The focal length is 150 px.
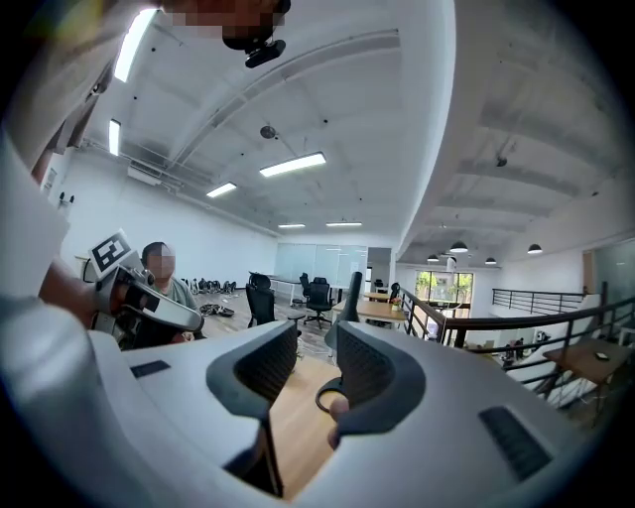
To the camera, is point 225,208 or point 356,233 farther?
point 356,233

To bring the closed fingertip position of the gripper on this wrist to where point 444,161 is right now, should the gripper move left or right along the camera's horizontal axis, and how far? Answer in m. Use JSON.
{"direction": "right", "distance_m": 0.968}

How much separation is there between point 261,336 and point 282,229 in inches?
271.23

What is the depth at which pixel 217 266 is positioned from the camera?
4.737m

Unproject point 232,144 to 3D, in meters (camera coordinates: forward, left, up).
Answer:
(2.589, 1.869, 2.306)

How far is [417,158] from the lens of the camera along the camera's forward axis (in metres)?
2.373

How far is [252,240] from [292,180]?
3.425 meters

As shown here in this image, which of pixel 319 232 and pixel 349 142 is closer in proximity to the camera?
pixel 349 142

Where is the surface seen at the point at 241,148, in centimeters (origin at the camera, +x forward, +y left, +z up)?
(274.7, 171.9, 228.0)

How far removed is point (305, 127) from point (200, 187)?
3.730 meters

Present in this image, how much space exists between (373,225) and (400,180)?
2444 mm

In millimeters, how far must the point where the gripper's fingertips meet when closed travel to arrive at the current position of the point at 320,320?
3746

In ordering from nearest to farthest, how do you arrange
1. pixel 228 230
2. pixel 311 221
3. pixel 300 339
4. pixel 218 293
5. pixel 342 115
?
pixel 342 115, pixel 300 339, pixel 218 293, pixel 228 230, pixel 311 221

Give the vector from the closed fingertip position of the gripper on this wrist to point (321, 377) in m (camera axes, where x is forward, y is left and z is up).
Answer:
(0.471, -0.025, -0.552)

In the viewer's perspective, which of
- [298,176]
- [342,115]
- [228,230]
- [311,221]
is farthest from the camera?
[311,221]

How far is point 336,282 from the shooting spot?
5.624 metres

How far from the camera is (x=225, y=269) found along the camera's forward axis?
16.428 ft

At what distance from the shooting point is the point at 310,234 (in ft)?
20.712

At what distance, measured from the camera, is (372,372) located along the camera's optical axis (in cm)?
6.5

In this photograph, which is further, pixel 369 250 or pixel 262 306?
pixel 369 250

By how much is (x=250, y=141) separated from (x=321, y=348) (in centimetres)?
416.5

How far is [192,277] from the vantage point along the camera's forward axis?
12.812ft

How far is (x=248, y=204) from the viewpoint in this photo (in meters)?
5.511

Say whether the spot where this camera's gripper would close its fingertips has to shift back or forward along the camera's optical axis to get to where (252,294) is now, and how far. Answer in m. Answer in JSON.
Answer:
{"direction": "forward", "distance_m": 1.401}

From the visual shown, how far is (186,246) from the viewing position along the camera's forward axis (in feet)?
12.362

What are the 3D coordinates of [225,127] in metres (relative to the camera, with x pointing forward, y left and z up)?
(2.105, 1.780, 2.357)

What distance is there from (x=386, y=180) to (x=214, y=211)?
5.632 m
